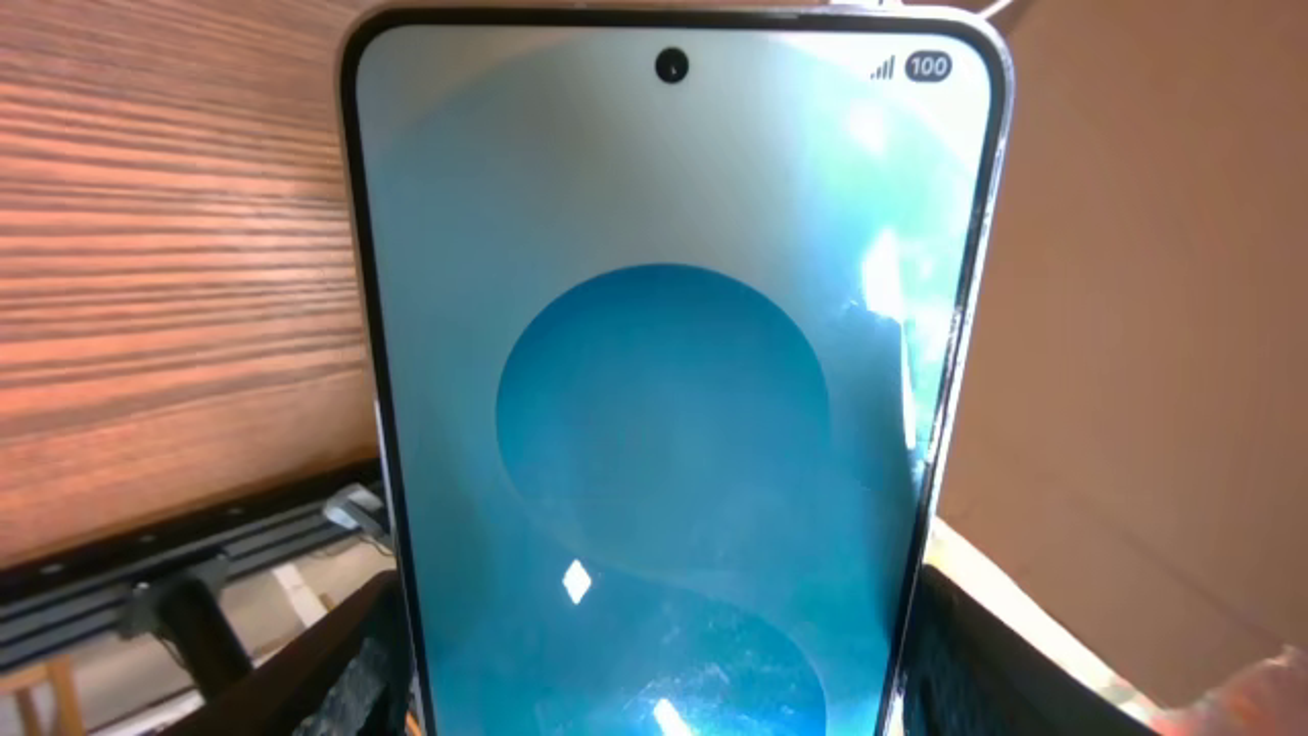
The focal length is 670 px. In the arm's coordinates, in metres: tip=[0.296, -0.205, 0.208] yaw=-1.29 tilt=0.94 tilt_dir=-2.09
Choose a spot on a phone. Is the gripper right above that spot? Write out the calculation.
Phone: pixel (675, 191)
Where the gripper would land: (648, 603)
Gap right in the image ≈ 0.025 m
Gap up in the image ≈ 0.047 m
Image right, in the arm's axes = (cos(yaw), sin(yaw)) = (cos(-1.29), sin(-1.29)) = (0.277, -0.961)
Image up, in the arm's axes = (-sin(yaw), cos(yaw)) = (0.961, 0.277)
Move = gap right × image right + gap up × image up = 0.025 × (0.277, -0.961) + 0.047 × (0.961, 0.277) = (0.052, -0.011) m
Target = tip + move = (0.296, -0.205) + (0.052, -0.011) = (0.348, -0.216) m
Distance to move = √(0.052² + (-0.011)²) = 0.053 m
Lined up (within 0.02 m)? 0.053 ≥ 0.02, so no
